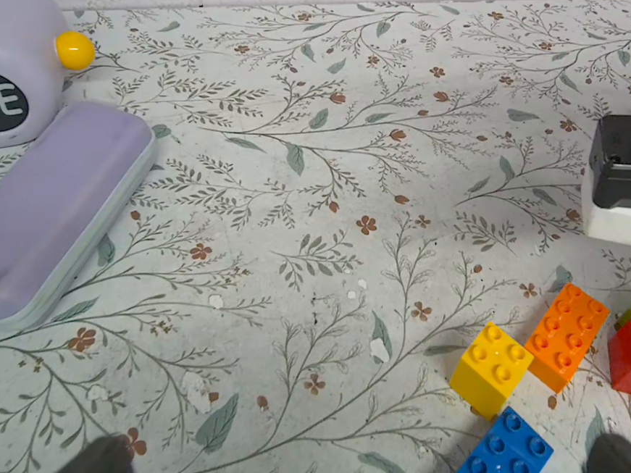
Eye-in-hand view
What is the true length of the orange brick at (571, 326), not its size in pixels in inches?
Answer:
Roughly 2.5 inches
